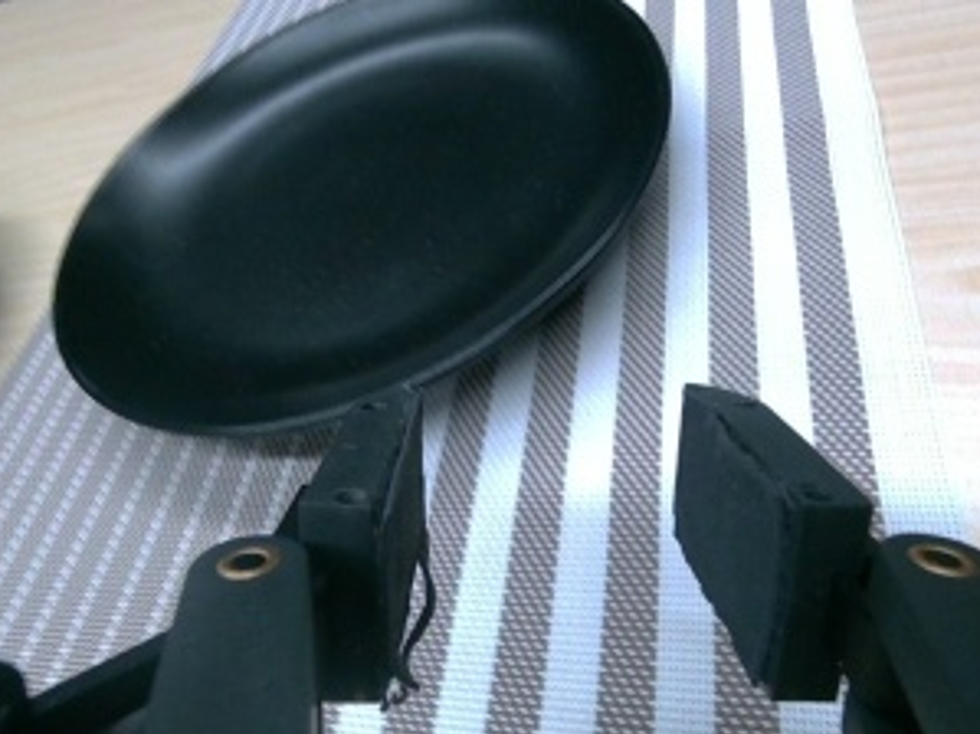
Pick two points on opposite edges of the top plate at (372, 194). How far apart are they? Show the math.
Physical span: about 19.9 cm
Opposite edges: (64, 352), (659, 55)
Span in pixels = sqrt((659 - 64)^2 + (352 - 55)^2) = 665 px
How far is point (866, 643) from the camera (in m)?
0.068
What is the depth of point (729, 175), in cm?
21.4
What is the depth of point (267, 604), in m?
0.063
